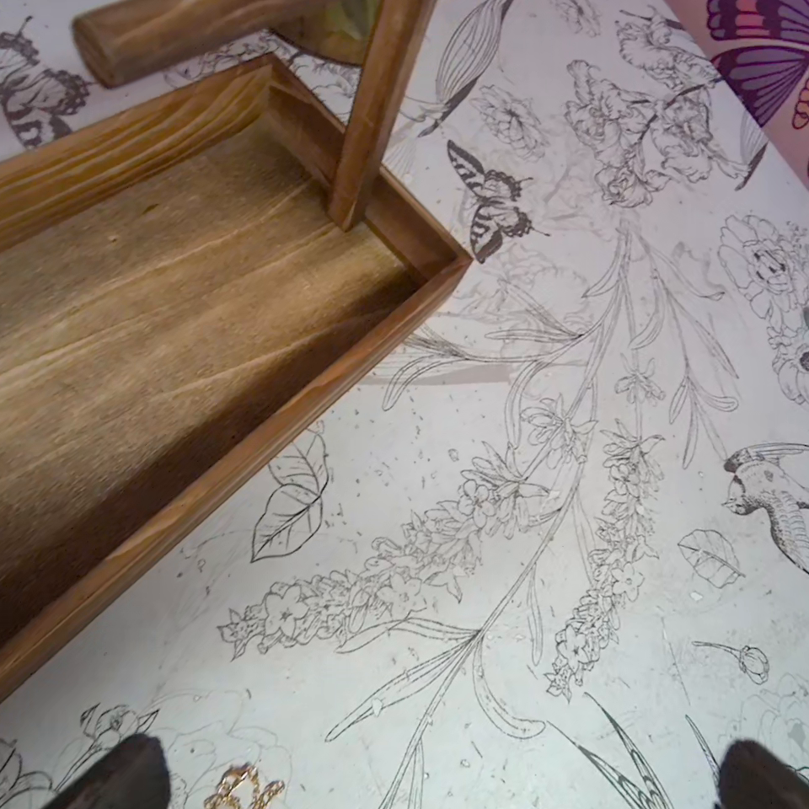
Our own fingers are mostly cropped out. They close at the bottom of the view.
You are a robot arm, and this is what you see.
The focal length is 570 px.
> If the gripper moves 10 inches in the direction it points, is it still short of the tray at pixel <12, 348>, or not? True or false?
False
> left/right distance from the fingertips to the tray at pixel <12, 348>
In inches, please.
7.1 left
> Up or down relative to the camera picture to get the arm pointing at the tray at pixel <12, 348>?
up
